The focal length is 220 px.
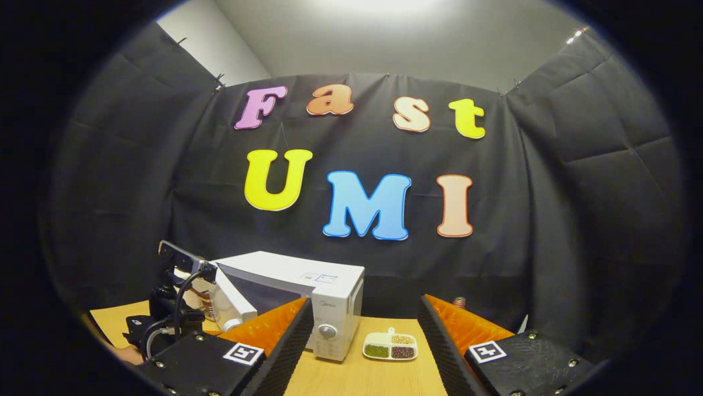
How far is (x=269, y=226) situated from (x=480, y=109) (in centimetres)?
124.0

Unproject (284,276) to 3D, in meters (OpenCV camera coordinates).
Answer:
(-0.173, 0.221, 0.485)

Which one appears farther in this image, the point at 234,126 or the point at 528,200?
the point at 234,126

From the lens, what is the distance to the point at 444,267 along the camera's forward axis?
0.757 metres

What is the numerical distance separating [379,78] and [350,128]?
460 mm

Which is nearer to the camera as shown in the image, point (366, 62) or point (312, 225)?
point (312, 225)

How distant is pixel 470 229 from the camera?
76.4 cm

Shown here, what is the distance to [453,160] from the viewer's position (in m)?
0.846

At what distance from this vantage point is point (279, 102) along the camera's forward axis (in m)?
1.063

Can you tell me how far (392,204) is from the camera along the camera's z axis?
2.782 ft

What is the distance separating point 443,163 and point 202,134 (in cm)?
132.8

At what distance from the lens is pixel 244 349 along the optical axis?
6.3cm

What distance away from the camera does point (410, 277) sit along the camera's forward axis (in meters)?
0.779

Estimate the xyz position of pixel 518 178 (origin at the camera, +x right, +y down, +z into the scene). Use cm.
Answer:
(72.8, -11.4, 72.1)

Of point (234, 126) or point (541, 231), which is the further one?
point (234, 126)

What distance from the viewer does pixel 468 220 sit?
777mm

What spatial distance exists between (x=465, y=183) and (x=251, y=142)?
1.059m

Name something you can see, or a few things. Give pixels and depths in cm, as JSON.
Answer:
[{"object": "microwave", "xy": [333, 299], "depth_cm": 39.9}]
